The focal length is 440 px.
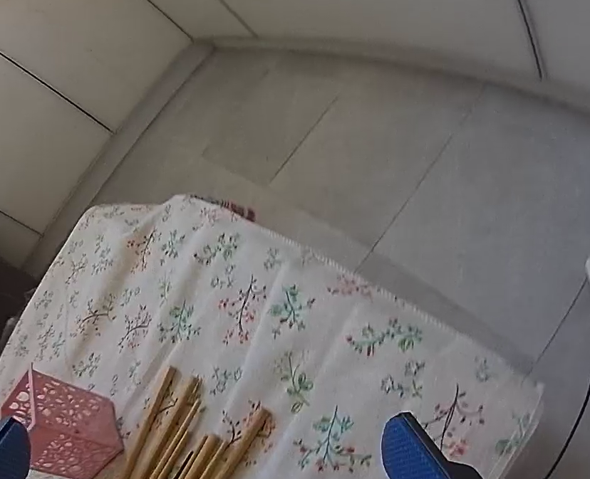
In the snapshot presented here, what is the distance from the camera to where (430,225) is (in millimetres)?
632

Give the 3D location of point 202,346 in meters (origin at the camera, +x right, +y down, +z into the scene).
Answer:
(-0.082, 0.095, 0.378)

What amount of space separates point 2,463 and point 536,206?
0.63 m

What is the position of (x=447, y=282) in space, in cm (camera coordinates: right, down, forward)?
(20.9, 5.2, 57.4)

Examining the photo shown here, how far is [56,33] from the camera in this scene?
105.9cm

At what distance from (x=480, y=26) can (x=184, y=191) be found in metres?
0.78

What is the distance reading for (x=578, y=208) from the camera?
51.0 centimetres

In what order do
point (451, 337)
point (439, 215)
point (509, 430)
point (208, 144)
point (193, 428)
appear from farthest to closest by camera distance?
point (208, 144) > point (439, 215) > point (193, 428) > point (451, 337) > point (509, 430)

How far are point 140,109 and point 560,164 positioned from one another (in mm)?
1222

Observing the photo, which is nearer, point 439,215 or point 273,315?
point 273,315

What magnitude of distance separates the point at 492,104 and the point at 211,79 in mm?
897

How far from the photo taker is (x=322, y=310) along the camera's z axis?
0.33 m

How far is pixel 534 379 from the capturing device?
0.45 meters

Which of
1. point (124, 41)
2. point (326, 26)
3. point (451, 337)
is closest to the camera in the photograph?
point (451, 337)

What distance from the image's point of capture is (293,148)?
0.90 m

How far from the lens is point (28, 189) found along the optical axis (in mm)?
1185

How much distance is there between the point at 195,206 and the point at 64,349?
0.825 ft

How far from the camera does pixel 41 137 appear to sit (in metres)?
1.15

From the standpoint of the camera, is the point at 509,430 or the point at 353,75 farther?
the point at 353,75

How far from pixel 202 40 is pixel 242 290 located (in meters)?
1.19

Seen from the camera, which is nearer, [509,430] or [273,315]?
[509,430]

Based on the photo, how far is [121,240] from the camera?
1.743 ft

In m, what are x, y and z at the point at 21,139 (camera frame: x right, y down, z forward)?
(-0.800, -0.332, 1.113)
